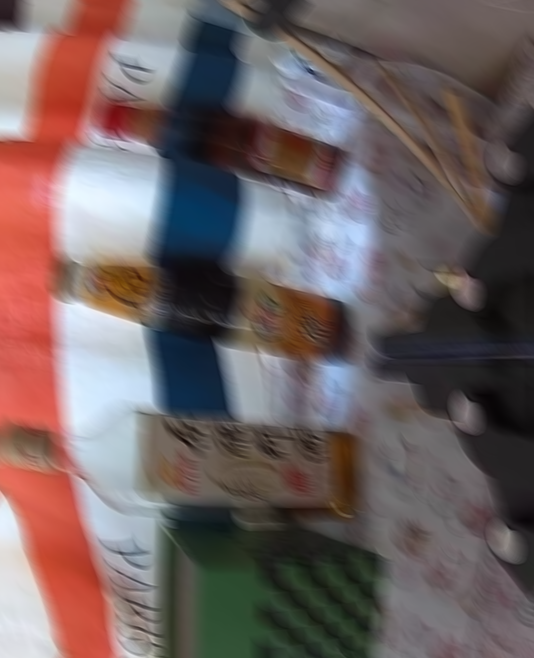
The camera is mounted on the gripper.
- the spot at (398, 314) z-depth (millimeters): 326
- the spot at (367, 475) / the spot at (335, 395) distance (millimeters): 83
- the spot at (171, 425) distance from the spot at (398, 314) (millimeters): 199
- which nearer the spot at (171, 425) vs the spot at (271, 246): spot at (171, 425)
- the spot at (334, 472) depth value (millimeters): 286
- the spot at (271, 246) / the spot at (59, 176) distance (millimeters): 174
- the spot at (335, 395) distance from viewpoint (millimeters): 350
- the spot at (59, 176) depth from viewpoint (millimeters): 254
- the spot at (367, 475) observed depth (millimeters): 287
